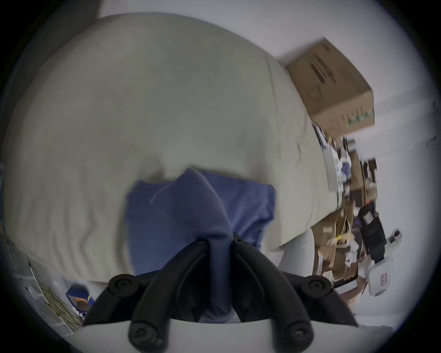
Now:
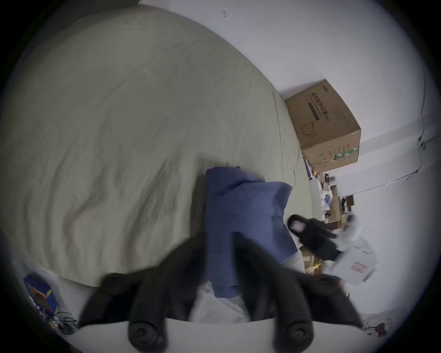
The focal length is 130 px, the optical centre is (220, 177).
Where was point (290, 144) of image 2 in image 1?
[292, 115]
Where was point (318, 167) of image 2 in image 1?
[333, 132]
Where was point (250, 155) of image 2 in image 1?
[227, 146]
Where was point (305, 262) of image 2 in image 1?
[327, 235]
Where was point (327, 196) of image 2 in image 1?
[345, 164]
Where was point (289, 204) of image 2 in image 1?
[291, 187]
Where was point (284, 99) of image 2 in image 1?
[284, 65]
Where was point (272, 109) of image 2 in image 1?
[264, 79]
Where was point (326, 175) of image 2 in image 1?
[344, 139]
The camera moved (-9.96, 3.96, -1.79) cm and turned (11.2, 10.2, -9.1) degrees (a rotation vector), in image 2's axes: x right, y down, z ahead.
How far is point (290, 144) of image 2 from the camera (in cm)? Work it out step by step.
Match in image 1: (292, 115)
Lens distortion: too large to triangulate
Depth: about 59.7 cm
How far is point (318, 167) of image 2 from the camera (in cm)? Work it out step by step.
Match in image 1: (333, 132)
Lens distortion: too large to triangulate
Depth: about 97.6 cm
